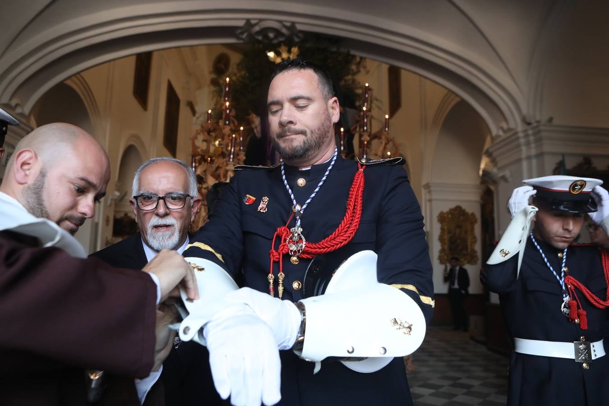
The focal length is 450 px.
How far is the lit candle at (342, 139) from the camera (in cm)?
477.3
